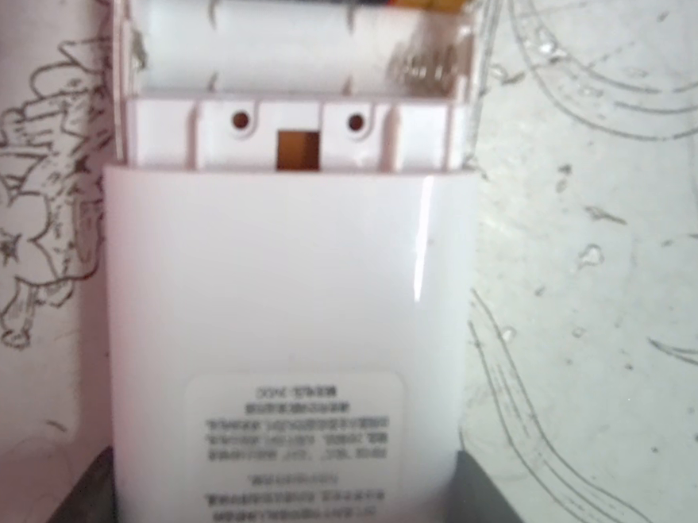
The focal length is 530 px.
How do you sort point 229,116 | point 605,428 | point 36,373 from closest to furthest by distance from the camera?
1. point 229,116
2. point 36,373
3. point 605,428

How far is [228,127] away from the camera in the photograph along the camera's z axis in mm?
69

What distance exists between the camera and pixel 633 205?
101mm

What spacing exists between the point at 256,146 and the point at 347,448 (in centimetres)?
4.3

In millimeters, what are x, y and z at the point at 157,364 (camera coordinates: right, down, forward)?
(-27, 13, 75)

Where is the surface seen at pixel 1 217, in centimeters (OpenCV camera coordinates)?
(-5.7, -0.7, 8.2)

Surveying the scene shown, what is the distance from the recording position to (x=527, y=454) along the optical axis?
0.11m

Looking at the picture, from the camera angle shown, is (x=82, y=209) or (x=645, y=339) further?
(x=645, y=339)

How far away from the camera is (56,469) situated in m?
0.10

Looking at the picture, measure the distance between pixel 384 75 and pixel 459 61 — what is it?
1.1cm

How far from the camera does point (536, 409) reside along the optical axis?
0.362 ft

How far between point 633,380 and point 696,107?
0.157ft

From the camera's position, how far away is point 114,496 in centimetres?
8.5

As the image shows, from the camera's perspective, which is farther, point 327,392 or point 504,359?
point 504,359

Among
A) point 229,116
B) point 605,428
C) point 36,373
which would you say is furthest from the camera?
point 605,428

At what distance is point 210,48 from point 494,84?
0.05 metres

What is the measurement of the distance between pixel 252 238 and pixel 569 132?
0.06m

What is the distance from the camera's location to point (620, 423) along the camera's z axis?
0.11 m

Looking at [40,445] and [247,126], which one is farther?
[40,445]

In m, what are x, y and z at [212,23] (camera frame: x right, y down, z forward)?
(-0.019, -0.031, 0.068)

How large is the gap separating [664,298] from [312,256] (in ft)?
0.23

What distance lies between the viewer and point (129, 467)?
0.267 feet

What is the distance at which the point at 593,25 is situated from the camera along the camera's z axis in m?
0.09
